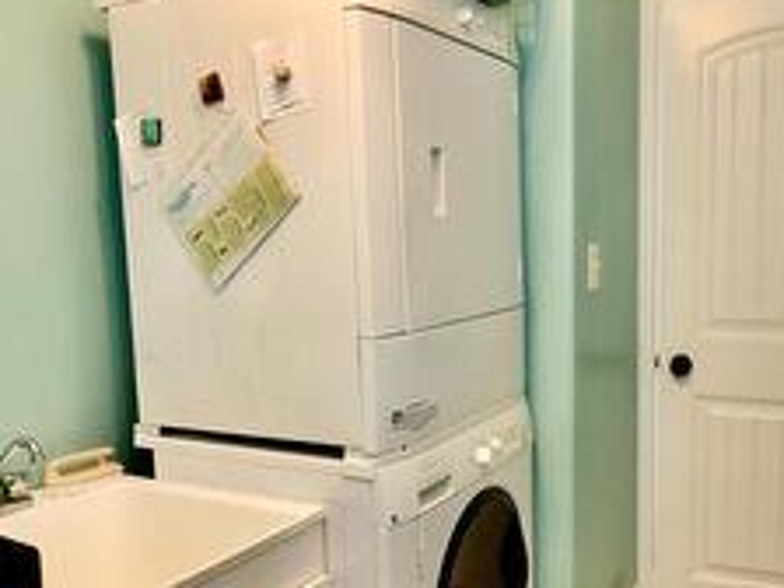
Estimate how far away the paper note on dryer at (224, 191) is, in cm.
158.7
